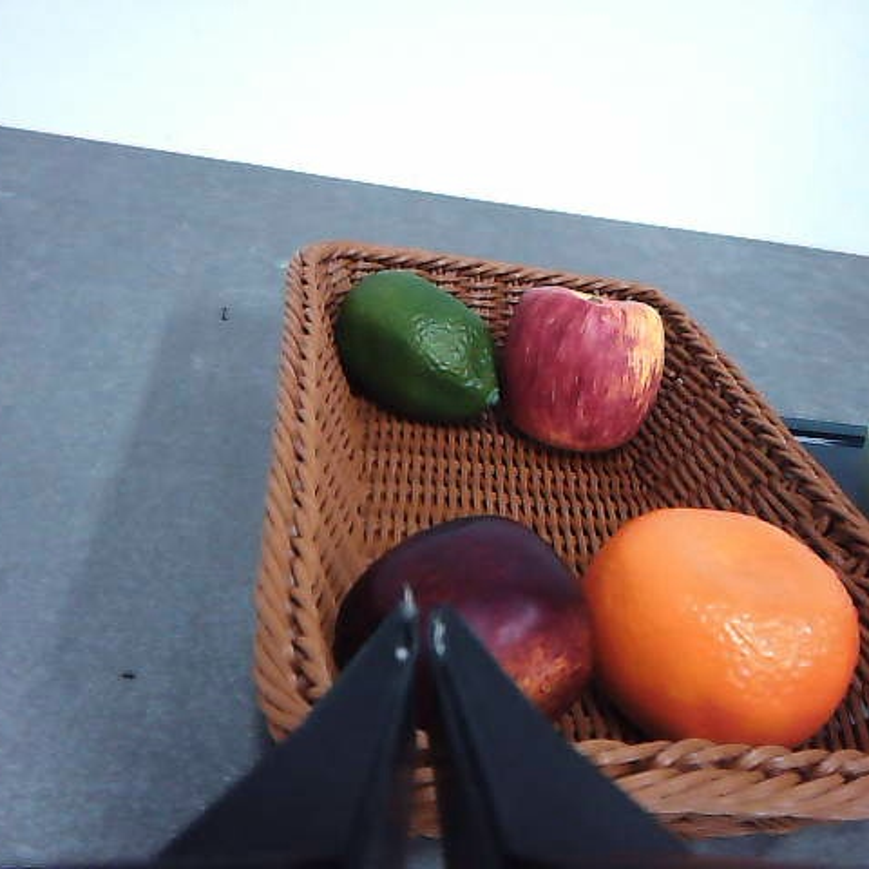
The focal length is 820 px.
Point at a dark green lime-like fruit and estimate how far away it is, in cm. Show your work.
Position in the image: (415, 344)
Opposite edges: (342, 304), (497, 401)
Span in pixels = √((497 - 342)² + (401 - 304)²) = 183 px
Physical span ≈ 8.1 cm
Depth = focal length · physical span / span in pixels = 820 · 8.1 / 183 = 36.3 cm
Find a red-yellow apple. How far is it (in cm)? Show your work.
Position in the image: (585, 368)
Opposite edges: (504, 357), (659, 386)
Span in pixels = √((659 - 504)² + (386 - 357)²) = 158 px
Physical span ≈ 6.7 cm
Depth = focal length · physical span / span in pixels = 820 · 6.7 / 158 = 34.8 cm
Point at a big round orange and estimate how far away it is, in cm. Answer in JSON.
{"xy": [717, 627], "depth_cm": 21.5}
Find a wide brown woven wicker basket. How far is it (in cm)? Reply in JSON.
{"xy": [306, 545], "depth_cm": 21.4}
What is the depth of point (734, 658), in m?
0.211
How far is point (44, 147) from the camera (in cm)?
62.5
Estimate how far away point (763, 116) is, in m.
0.707
